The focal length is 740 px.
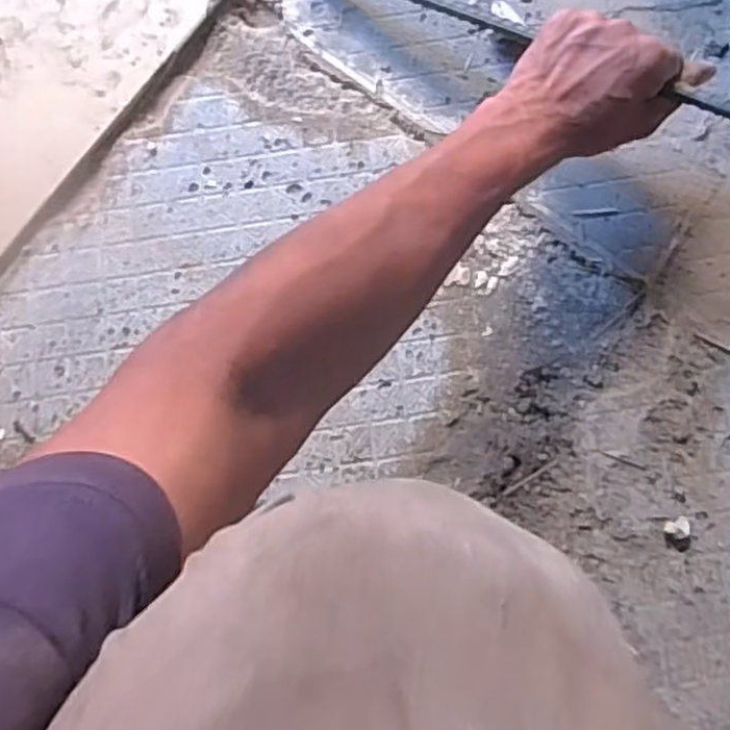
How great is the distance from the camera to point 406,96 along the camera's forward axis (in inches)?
21.06

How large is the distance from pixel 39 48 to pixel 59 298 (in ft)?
0.628

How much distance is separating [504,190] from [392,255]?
3.90 inches

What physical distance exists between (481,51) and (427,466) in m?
0.312

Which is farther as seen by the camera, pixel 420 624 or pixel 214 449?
pixel 214 449

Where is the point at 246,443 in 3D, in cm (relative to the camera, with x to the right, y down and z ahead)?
(-4.1, 2.5, 28.8)

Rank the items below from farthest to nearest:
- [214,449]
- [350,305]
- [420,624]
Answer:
[350,305] > [214,449] > [420,624]

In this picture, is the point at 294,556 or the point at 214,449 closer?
the point at 294,556

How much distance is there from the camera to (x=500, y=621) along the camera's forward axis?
0.146m

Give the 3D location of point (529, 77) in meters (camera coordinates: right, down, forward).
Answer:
(0.103, -0.180, 0.424)

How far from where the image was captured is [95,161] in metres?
0.563

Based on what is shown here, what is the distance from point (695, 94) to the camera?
1.360 ft

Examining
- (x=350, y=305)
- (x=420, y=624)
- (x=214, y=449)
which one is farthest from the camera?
(x=350, y=305)

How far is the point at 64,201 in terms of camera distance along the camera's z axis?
567 millimetres

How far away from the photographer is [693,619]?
519mm

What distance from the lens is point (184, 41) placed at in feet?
1.801

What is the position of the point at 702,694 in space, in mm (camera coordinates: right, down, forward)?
(229, 214, 518)

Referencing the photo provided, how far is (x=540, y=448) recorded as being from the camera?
53.4 centimetres

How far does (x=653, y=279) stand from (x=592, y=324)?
0.186 feet

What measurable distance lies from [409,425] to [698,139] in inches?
11.88

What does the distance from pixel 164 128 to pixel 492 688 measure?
515mm

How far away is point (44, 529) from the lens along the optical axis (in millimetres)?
217
